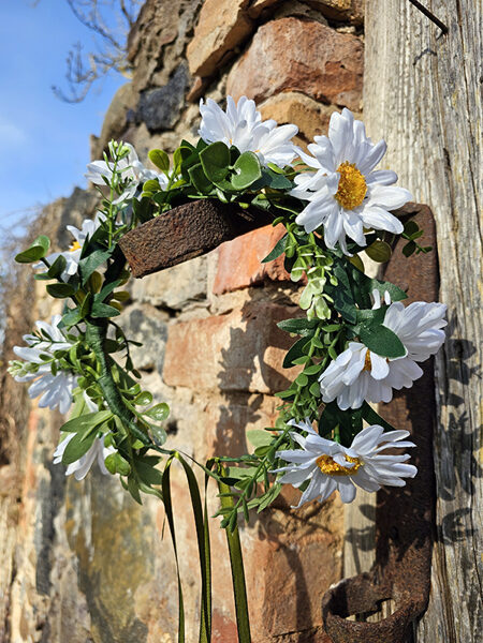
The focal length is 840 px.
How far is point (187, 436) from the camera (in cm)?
62.9
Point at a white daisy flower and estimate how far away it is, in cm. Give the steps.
Position in the image: (348, 185)
Edge pixels: (336, 113), (359, 244)
Apparent size = √((359 - 336)² + (244 - 113)²) = 133 px
Physical size ≈ 6.4 cm
Distance from the camera = focal length × physical size / apparent size = 840 × 6.4 / 133 = 40.4 cm
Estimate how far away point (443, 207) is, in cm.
49.1
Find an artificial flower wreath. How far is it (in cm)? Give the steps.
Position in the image: (327, 341)
Edge pixels: (40, 405), (413, 225)
Apparent size = √((413 - 40)² + (405 - 225)²) = 414 px
Physical size ≈ 21.5 cm
Distance from the camera = focal length × physical size / apparent size = 840 × 21.5 / 414 = 43.6 cm
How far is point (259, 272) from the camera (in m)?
0.553
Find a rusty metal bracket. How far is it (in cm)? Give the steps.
Position in the image: (403, 413)
Edge pixels: (235, 207), (425, 606)
Apparent size = √((425 - 235)² + (606 - 207)²) = 442 px
Physical size ≈ 25.3 cm
Distance from the camera = focal length × physical size / apparent size = 840 × 25.3 / 442 = 48.1 cm
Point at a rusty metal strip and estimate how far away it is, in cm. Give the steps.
Position in the image: (186, 234)
Edge pixels: (125, 254), (263, 212)
Apparent size = √((263 - 125)² + (254 - 212)²) = 144 px
Physical size ≈ 7.6 cm
Distance from the camera = focal length × physical size / apparent size = 840 × 7.6 / 144 = 44.3 cm
